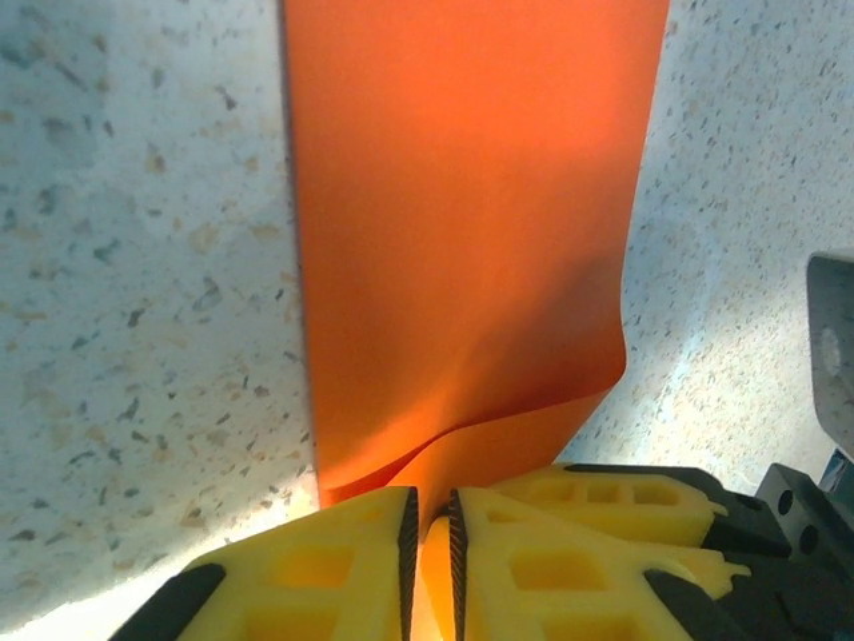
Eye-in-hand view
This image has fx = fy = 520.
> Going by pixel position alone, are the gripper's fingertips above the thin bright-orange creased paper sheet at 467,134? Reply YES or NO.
NO
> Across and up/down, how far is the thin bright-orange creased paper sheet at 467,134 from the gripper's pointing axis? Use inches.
right by 0.2 inches / up by 2.4 inches
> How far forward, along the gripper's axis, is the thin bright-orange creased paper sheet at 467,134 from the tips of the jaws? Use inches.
1.3 inches
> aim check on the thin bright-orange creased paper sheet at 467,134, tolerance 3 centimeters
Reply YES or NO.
NO
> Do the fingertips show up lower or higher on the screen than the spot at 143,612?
higher
